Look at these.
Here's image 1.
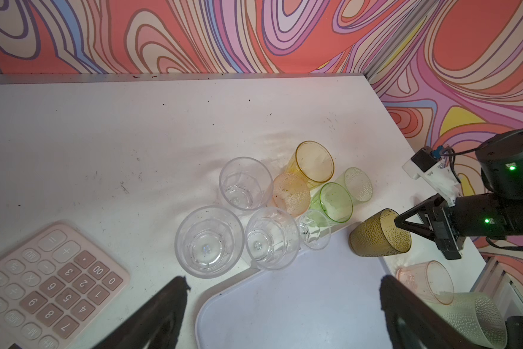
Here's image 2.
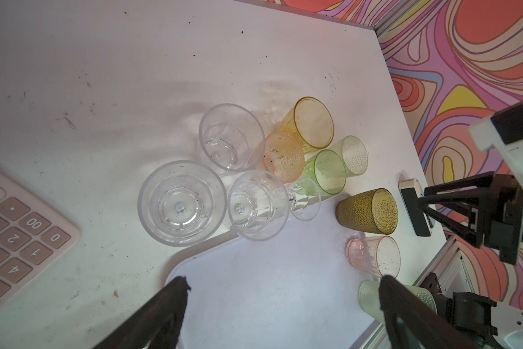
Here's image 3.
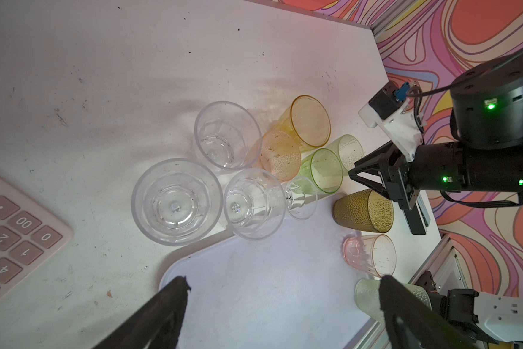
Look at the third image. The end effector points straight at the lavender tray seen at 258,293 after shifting thirty-six millimetres to the left and two hundred eight millimetres down.
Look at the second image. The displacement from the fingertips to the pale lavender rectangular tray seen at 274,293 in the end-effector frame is eleven millimetres to the left, two hundred eighteen millimetres down and one hundred forty-eight millimetres forward.
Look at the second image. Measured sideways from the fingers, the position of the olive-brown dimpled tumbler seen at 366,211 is one hundred forty-nine millimetres to the right.
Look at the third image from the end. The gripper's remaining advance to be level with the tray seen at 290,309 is one hundred forty-four millimetres.
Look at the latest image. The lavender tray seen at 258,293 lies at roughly three hundred thirteen millimetres from the camera.
